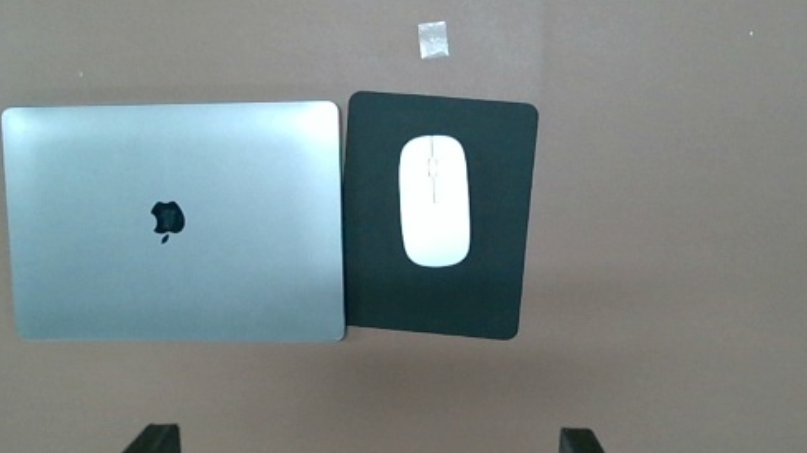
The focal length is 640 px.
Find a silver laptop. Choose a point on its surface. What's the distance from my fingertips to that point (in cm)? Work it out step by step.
Where the fingertips would meet: pixel (371, 442), depth ≈ 16.4 cm
Silver laptop: pixel (169, 222), depth ≈ 56.0 cm
Forward = object depth - fingertip depth = 56.0 - 16.4 = 39.6 cm
Right of the fingertips ≈ -20.2 cm
Down from the fingertips ≈ -4.3 cm
Total distance = √(forward² + right² + down²) = √(39.6² + (-20.2)² + (-4.3)²) = 44.7 cm
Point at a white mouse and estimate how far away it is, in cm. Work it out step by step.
Location: (434, 177)
Edge pixels: (431, 135), (437, 266)
Span in pixels = √((437 - 431)² + (266 - 135)²) = 131 px
Physical span ≈ 11.3 cm
Distance from the camera = focal length × physical span / span in pixels = 640 × 11.3 / 131 = 55.2 cm
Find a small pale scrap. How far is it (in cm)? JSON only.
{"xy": [430, 32], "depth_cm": 54.2}
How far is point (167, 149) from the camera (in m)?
0.554
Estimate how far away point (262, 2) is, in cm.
54.8
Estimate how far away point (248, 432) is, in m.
0.588
